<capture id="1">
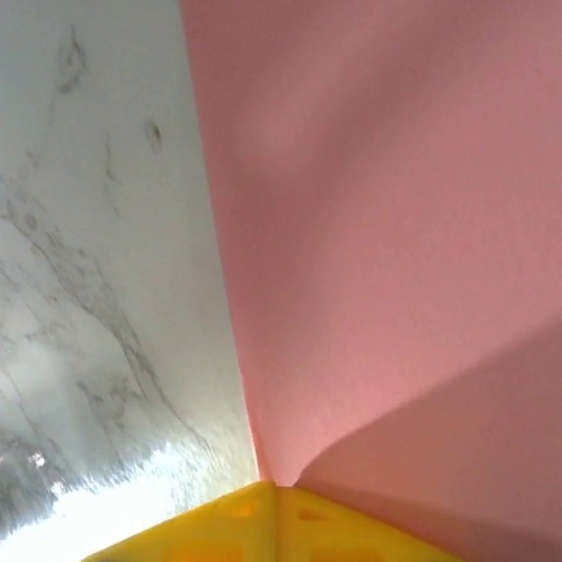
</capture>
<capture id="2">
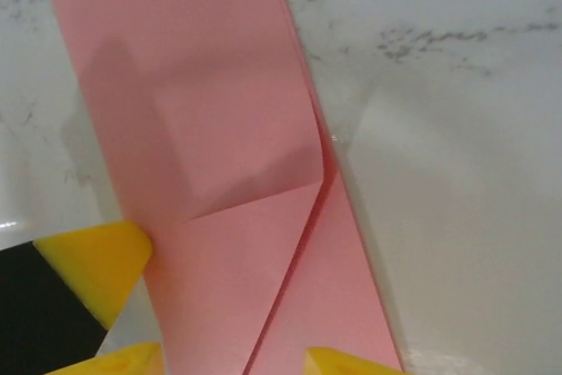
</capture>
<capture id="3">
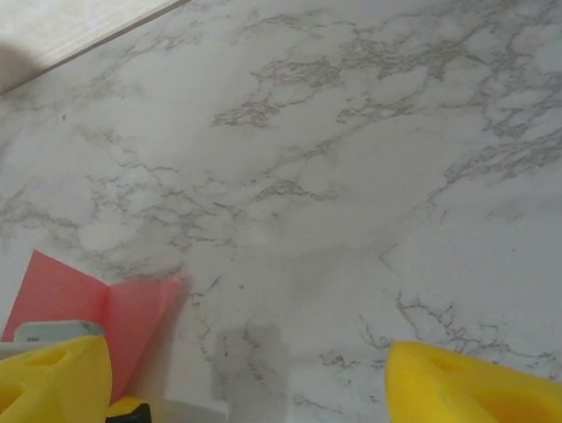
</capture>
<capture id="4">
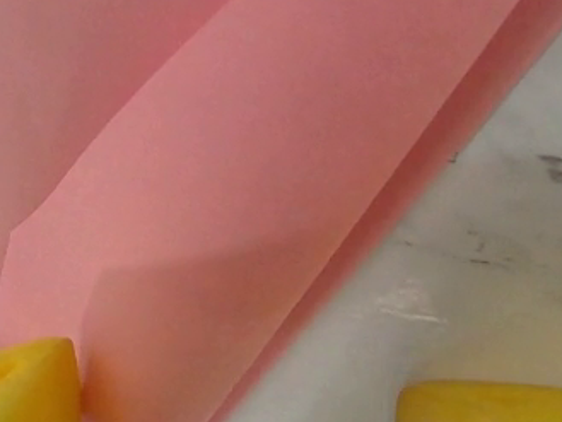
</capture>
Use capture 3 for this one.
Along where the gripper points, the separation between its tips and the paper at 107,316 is 9 inches.
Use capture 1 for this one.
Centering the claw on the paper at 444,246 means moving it 1 inch to the right and 2 inches up.
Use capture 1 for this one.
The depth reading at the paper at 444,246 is 2 inches.
